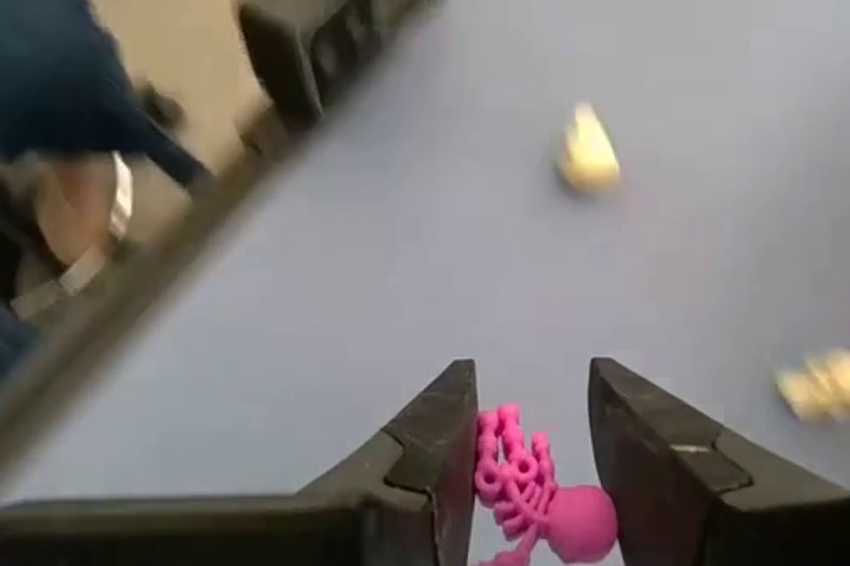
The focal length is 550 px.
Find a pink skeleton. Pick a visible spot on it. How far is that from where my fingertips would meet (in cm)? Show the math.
Where the fingertips would meet: pixel (534, 398), depth ~ 10.9 cm
Pink skeleton: pixel (551, 512), depth ~ 9.0 cm
Ahead = object depth - fingertip depth = 9.0 - 10.9 = -1.9 cm
Right of the fingertips ~ 0.1 cm
Down from the fingertips ~ 1.6 cm
Straight-line distance = sqrt(ahead**2 + right**2 + down**2) = sqrt((-1.9)**2 + 0.1**2 + 1.6**2) = 2.5 cm
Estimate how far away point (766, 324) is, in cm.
22.9
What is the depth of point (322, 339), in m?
0.197
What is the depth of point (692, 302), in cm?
22.7
